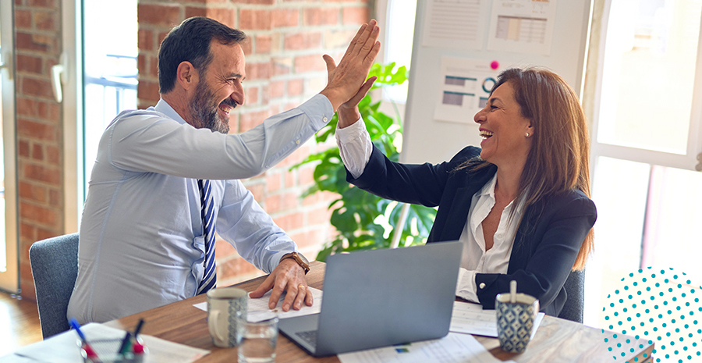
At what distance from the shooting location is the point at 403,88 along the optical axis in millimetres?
3344

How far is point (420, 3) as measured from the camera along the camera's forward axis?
255 centimetres

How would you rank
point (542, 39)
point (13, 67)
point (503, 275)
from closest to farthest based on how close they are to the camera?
point (503, 275) < point (542, 39) < point (13, 67)

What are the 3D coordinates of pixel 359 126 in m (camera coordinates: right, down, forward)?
(0.02, -0.15, 1.83)

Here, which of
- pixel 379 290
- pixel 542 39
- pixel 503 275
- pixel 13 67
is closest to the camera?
pixel 379 290

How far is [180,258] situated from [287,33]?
1.44 metres

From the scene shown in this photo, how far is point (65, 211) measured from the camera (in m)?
3.13

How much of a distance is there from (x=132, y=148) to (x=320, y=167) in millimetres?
1395

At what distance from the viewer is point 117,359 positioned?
37.5 inches

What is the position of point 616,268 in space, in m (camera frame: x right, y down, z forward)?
(1.09, 0.36, 2.69)

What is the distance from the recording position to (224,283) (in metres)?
2.73

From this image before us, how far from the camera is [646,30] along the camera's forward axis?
2.45 meters

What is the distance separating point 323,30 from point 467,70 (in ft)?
2.87

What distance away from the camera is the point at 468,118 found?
2.49 metres

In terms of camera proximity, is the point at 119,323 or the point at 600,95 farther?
the point at 600,95

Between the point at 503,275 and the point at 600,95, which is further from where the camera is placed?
the point at 600,95

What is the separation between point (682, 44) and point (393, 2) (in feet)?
4.68

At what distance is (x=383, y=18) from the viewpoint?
3324 mm

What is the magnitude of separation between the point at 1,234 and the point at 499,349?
9.69 ft

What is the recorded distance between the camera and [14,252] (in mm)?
3273

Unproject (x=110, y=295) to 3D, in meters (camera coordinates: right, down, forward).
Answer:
(-0.58, 0.27, 1.57)

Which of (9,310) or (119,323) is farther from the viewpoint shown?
(9,310)

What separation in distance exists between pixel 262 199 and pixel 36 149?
1197 millimetres
